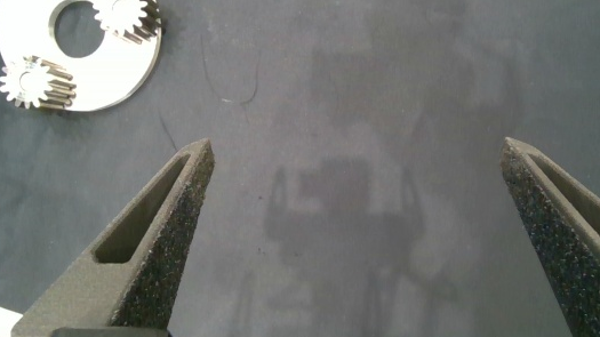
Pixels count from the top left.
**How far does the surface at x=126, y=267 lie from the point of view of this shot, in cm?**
approximately 7.7 cm

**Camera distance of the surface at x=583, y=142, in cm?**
approximately 29.4 cm

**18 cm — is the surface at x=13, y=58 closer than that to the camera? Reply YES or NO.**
NO

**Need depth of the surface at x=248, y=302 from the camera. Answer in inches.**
approximately 12.8 in

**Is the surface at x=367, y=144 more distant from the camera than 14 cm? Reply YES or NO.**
YES

